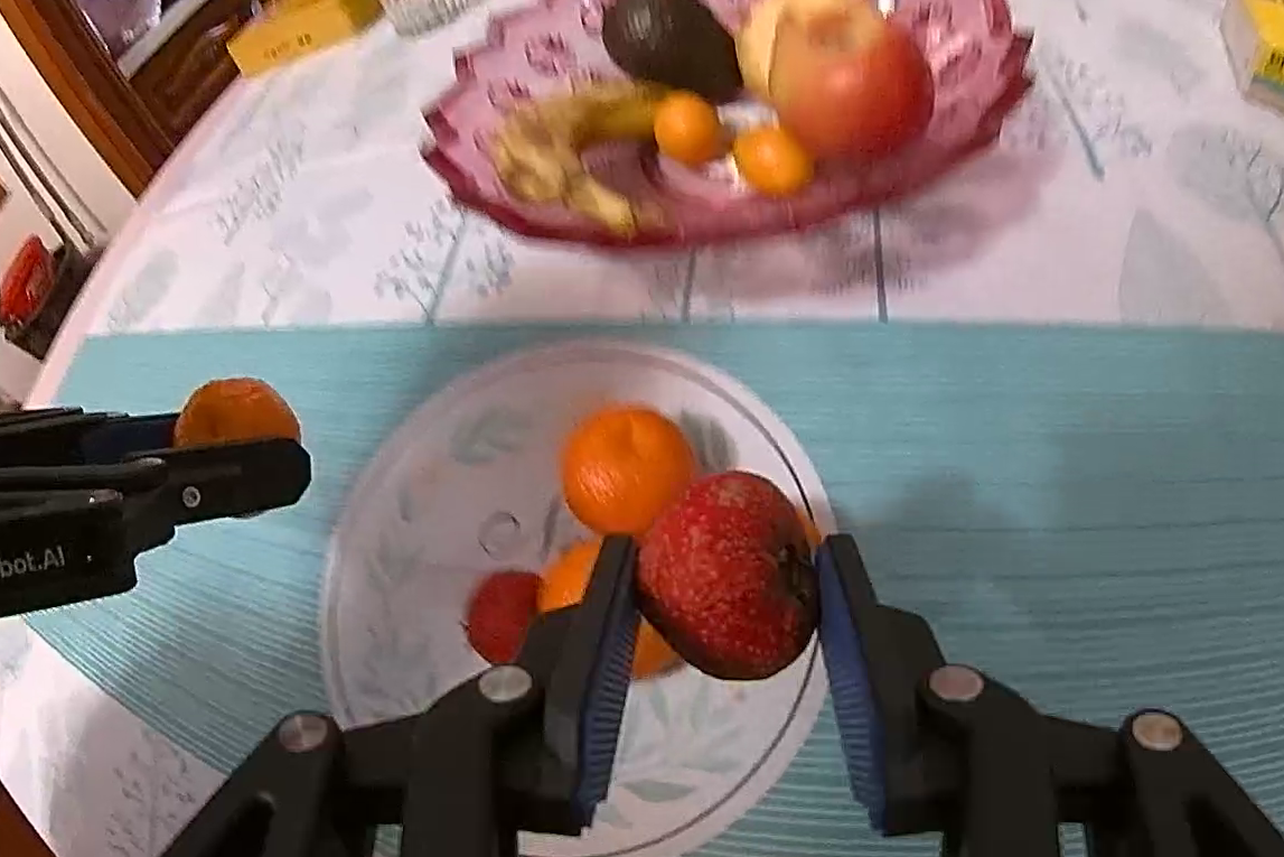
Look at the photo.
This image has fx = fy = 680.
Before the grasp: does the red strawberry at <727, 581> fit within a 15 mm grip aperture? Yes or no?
No
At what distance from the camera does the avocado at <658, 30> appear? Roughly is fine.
316 mm
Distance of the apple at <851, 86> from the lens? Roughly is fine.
239 mm
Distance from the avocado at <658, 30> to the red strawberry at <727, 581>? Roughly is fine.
297 mm
